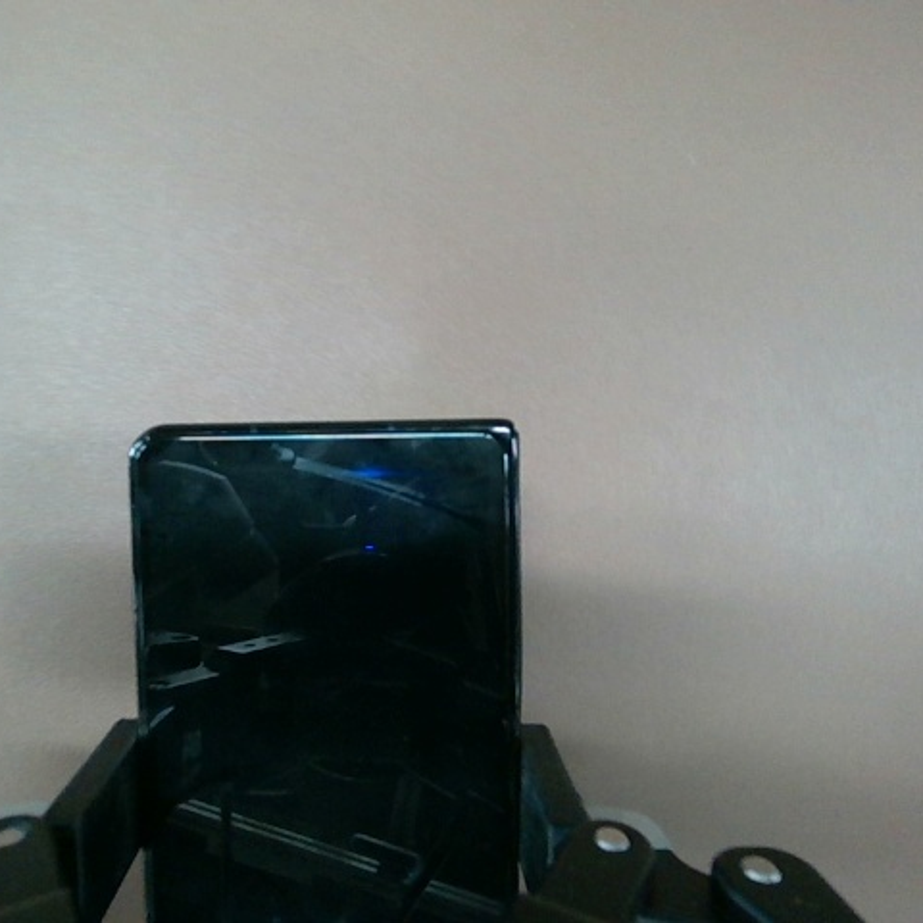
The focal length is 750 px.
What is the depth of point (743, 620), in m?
0.209
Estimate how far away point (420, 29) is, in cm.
19.3
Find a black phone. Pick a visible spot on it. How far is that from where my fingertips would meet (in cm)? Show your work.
Where the fingertips would meet: pixel (332, 751), depth ≈ 16.4 cm
Black phone: pixel (327, 568), depth ≈ 12.9 cm
Forward = object depth − fingertip depth = 12.9 − 16.4 = -3.5 cm
Right of the fingertips ≈ 0.2 cm
Down from the fingertips ≈ -4.5 cm
Total distance = √(forward² + right² + down²) = √((-3.5)² + 0.2² + (-4.5)²) = 5.7 cm
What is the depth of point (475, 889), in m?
0.130
